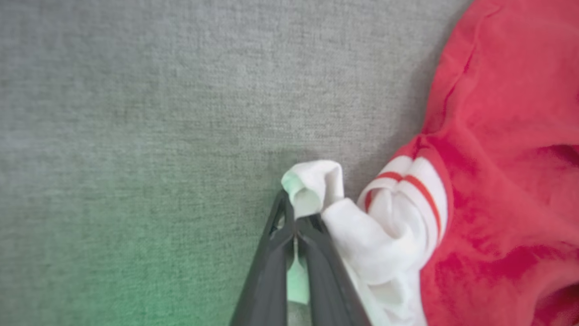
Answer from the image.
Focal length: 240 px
Prompt: How far does the surface at (78, 222) lie from the point of view of this shot? (Unit: cm)
Response: About 7.4 centimeters.

Prompt: Depth to the surface at (442, 148), please. (Unit: cm)
Response: About 10.2 centimeters.

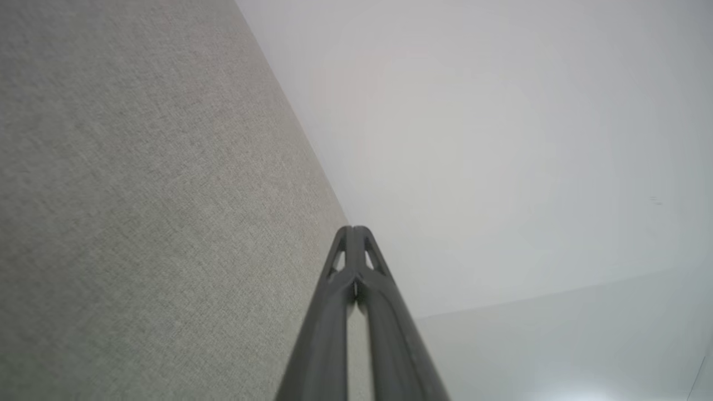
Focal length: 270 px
Prompt: How far does the surface at (70, 315) lie from the point of view of this shot? (Unit: cm)
Response: About 11.0 centimeters.

Prompt: Depth to the surface at (68, 20), please. (Unit: cm)
Response: About 13.8 centimeters.

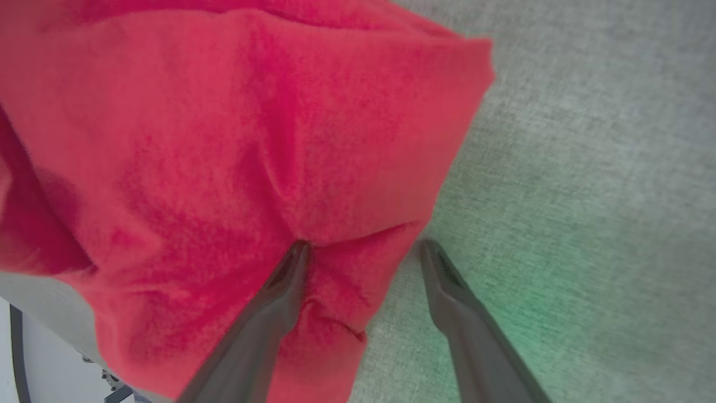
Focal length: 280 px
Prompt: How far does the surface at (603, 143) lie from the point of view of this shot? (Unit: cm)
Response: About 7.3 centimeters.

Prompt: Depth to the surface at (603, 18), please. (Unit: cm)
Response: About 6.9 centimeters.

